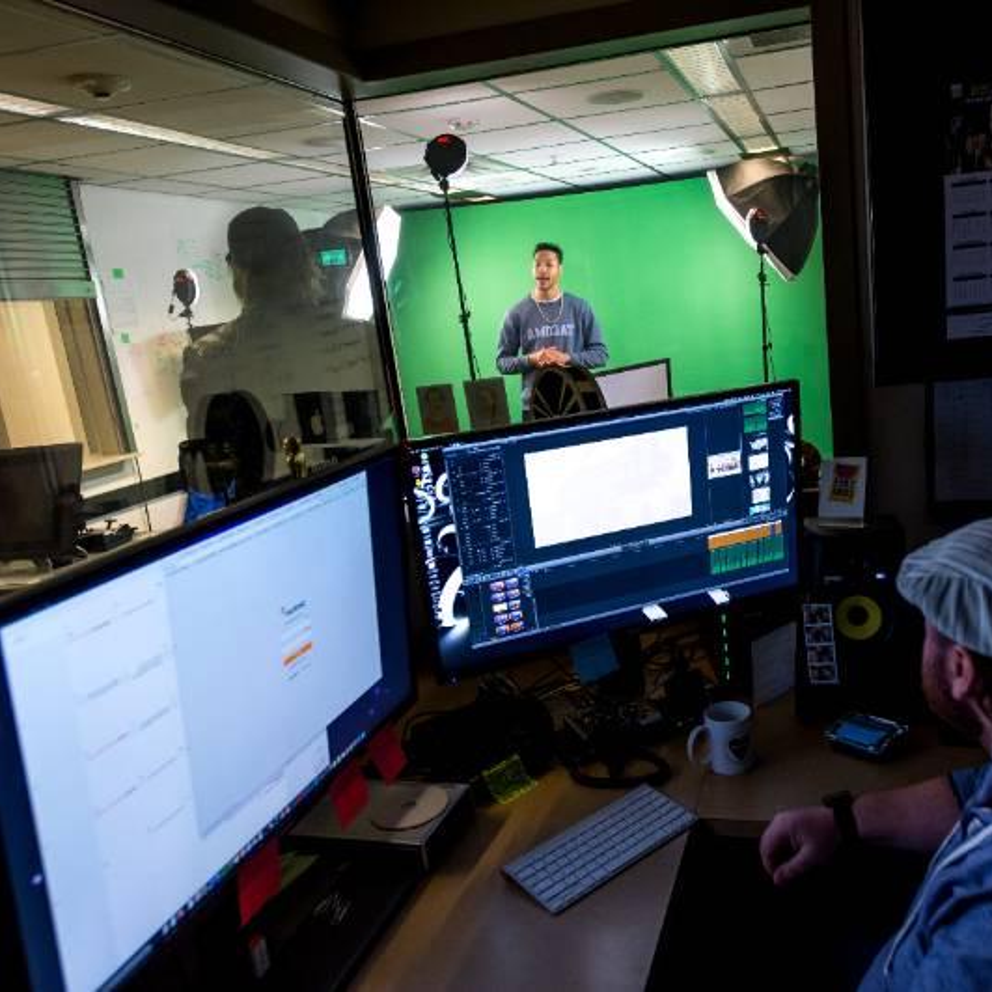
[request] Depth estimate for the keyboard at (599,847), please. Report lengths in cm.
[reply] Relative to the camera, the keyboard at (599,847) sits at a depth of 139.5 cm.
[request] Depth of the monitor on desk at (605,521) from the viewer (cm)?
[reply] The monitor on desk at (605,521) has a depth from the camera of 165.7 cm.
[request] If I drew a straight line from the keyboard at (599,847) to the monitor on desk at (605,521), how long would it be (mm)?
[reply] The straight-line distance between the keyboard at (599,847) and the monitor on desk at (605,521) is 495 mm.
